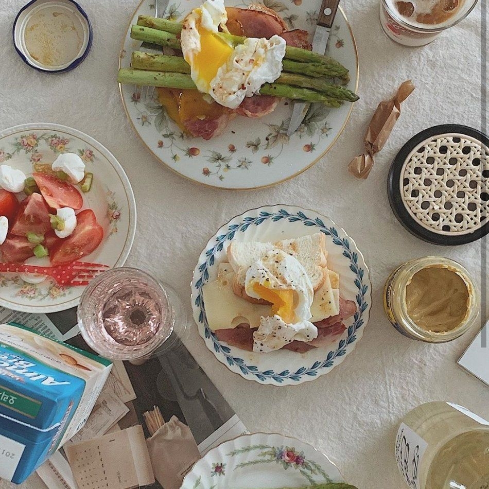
What is the true 3D distance from the asparagus spear located at (283, 77) to the ham slice located at (296, 346), in m? Roughly is fine. Answer: Close to 0.24 m.
does the ham slice located at (296, 346) exceed 1.1 m in distance from the camera Answer: no
Any idea how far the brown candy wrapper located at (380, 130) is from the blue leaf patterned plate located at (336, 262), in m? Roughly is fine. Answer: Straight line: 0.13 m.
Depth to the asparagus spear located at (283, 77), please. I need it in m. Roughly is fine. Answer: Around 0.73 m.
Find the real distance, not the image one, between the spot at pixel (256, 20) and the spot at pixel (329, 119). I need it in m. Roughly is fine. Answer: Best guess: 0.11 m.
The blue leaf patterned plate located at (336, 262) — depth, in m? Roughly is fine. Answer: Approximately 0.74 m.
